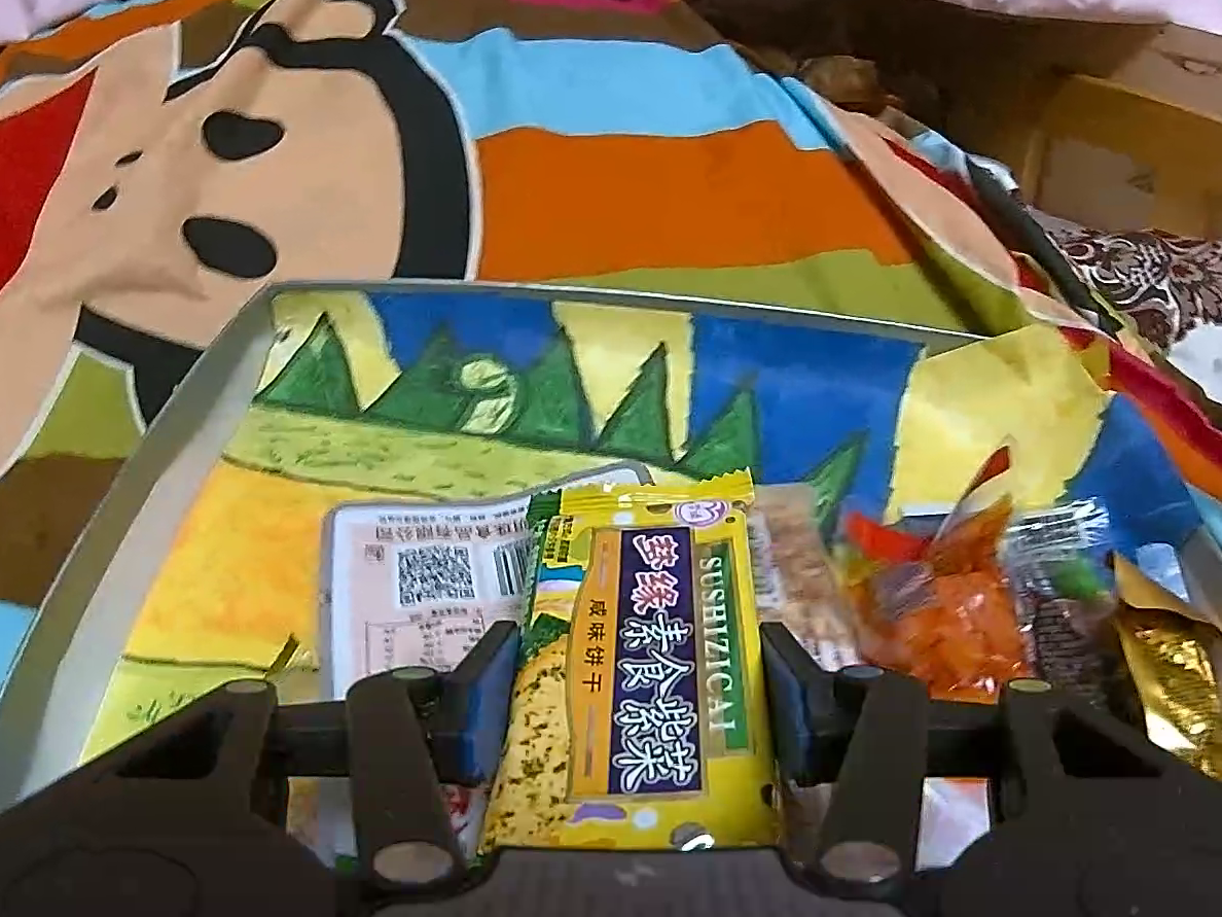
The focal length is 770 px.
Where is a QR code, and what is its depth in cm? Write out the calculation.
Location: (428, 570)
Edges: (397, 577), (472, 570)
Size in the image = √((472 - 397)² + (577 - 570)²) = 75 px
Actual size ≈ 2.0 cm
Distance from the camera = focal length · actual size / size in the image = 770 · 2.0 / 75 = 20.5 cm
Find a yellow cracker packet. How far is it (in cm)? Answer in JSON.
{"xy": [640, 710], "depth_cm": 12.2}
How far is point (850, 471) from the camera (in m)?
0.273
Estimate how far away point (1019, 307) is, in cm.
32.4
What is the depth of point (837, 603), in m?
0.186
